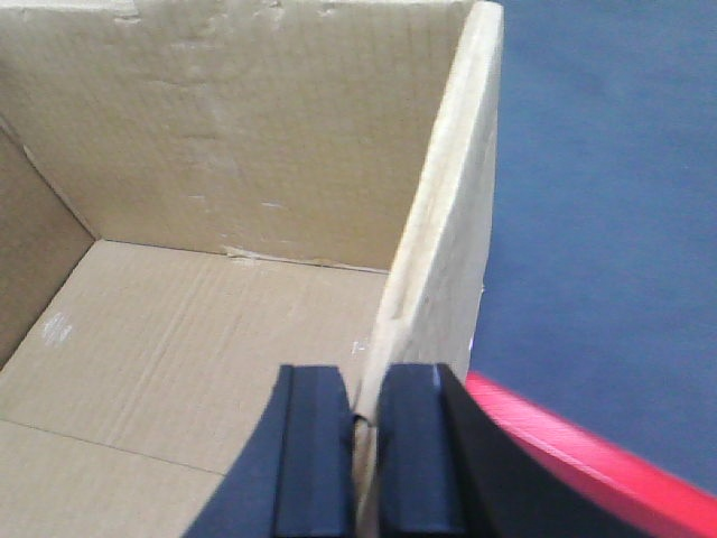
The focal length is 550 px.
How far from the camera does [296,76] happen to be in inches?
10.47

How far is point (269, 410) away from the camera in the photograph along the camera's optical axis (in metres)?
0.10

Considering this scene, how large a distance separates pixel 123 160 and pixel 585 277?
38.3 centimetres

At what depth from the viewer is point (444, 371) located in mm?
109

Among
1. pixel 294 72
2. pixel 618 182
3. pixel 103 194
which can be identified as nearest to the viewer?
pixel 294 72

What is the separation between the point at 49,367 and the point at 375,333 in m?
0.33

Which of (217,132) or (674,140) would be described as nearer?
(217,132)

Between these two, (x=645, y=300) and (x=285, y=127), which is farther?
(x=645, y=300)

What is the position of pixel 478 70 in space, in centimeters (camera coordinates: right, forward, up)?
(3.5, 16.3, 5.3)

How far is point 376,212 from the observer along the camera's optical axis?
1.078 ft

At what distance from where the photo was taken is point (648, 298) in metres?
0.47

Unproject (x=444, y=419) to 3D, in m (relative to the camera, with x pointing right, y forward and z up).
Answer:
(0.015, 0.095, -0.029)

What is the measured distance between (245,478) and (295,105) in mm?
224

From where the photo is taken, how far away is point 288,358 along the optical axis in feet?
1.12

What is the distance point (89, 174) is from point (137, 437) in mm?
173

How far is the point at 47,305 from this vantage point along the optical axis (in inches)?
15.90

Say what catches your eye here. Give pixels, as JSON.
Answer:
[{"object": "belt", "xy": [583, 451]}]

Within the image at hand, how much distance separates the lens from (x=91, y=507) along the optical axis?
0.30m
